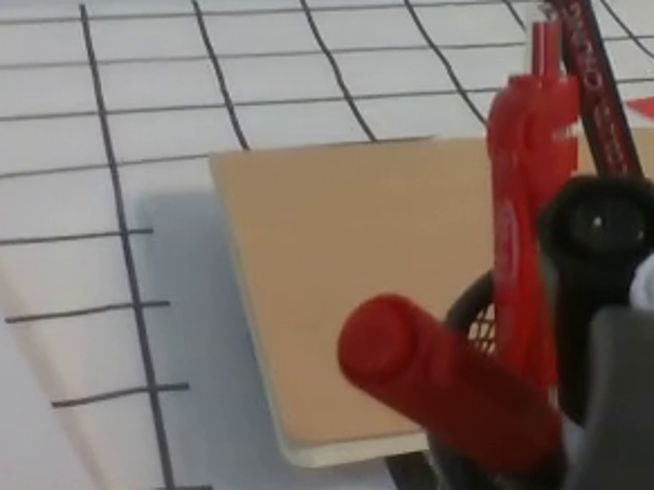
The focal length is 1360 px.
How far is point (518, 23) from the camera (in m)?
0.615
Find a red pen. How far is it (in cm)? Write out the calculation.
Location: (398, 354)
Opposite edges: (428, 432), (481, 351)
Apparent size = √((481 - 428)² + (432 - 351)²) = 97 px
Real size ≈ 1.1 cm
Distance from the camera = focal length · real size / apparent size = 1360 · 1.1 / 97 = 15.4 cm
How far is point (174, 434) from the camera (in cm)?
35.9
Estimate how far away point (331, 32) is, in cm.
58.8
